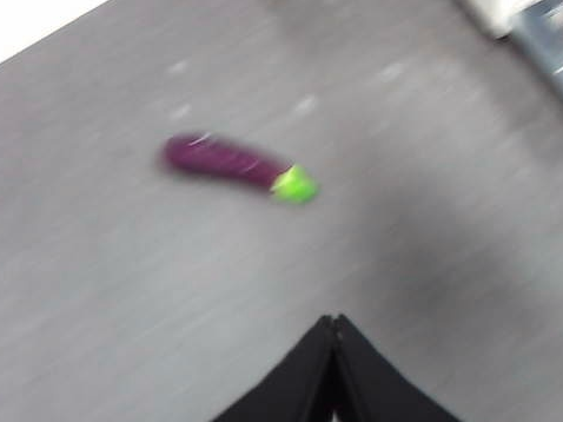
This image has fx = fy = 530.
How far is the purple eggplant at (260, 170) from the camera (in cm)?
54.7
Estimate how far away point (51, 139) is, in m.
0.646
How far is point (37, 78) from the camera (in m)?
0.712
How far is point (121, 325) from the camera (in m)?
0.500
